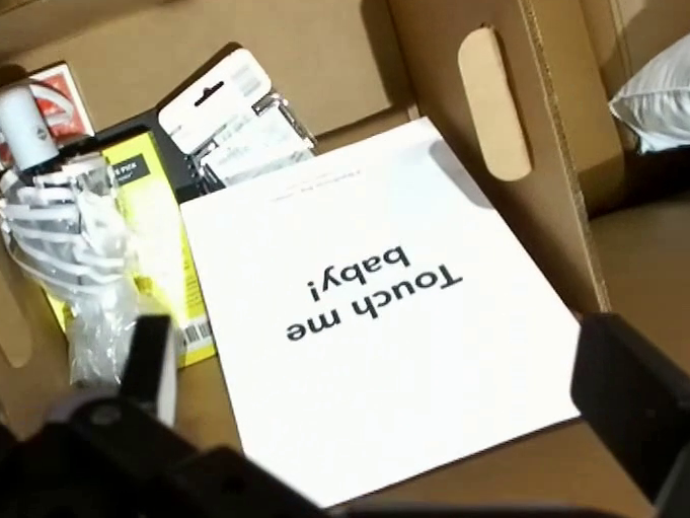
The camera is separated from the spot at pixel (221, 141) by 66.2 cm.
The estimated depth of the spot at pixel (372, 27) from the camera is 70.7 cm.
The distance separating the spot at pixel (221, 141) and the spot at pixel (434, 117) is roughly 19.4 cm.
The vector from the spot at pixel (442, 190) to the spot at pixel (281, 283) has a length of 15.2 cm.
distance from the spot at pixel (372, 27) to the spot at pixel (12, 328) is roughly 42.6 cm
